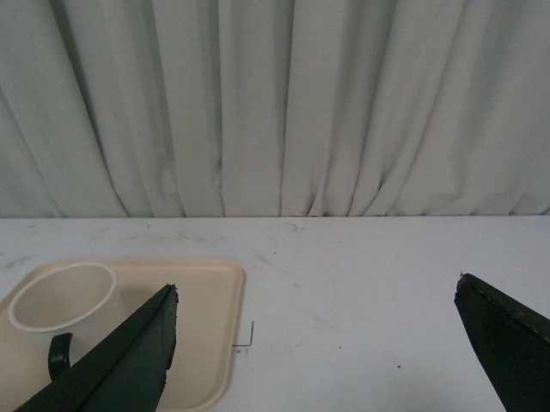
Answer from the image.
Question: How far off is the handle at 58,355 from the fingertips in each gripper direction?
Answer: Shift 20.0 centimetres left, 19.1 centimetres down and 11.7 centimetres forward.

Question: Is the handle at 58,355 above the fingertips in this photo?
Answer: No.

